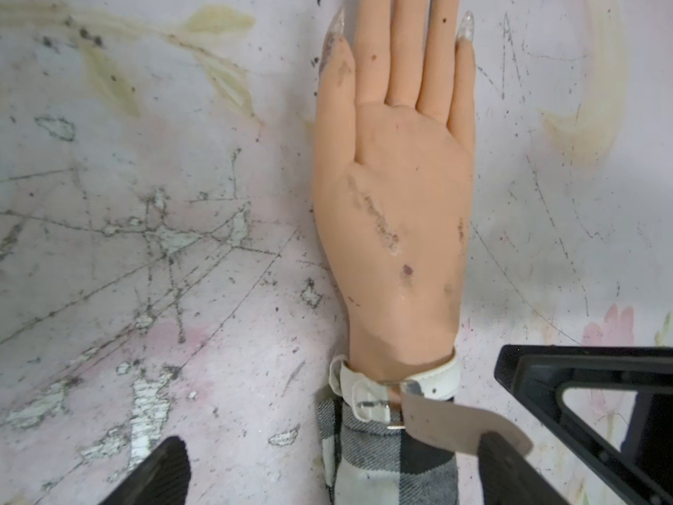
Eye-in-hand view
Query: From the camera's viewpoint, is pixel (223, 72) closer in than pixel (469, 349)?
Result: Yes
Query: Estimate how far from the lens pixel (106, 243) is. [centimetres]
Result: The depth is 12.6 centimetres.
Query: Is pixel (500, 129) nearer to the camera than pixel (553, 398), or the other way round?
Result: The nearer one is pixel (553, 398).
Query: Estimate depth: pixel (358, 497). [centimetres]
Result: It's 14.6 centimetres away.
Query: Can you tell if pixel (140, 134) is more than 20 centimetres away from the camera?
Result: No
